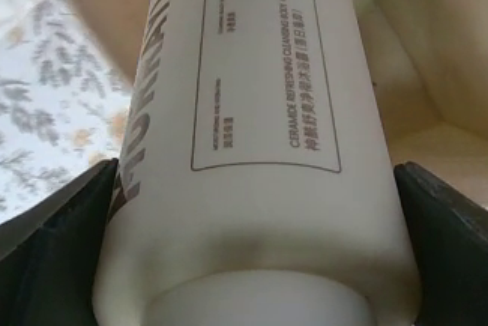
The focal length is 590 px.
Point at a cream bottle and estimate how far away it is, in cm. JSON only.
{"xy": [259, 284], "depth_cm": 9.9}
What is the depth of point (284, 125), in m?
0.118
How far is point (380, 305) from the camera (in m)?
0.108
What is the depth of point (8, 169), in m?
0.485
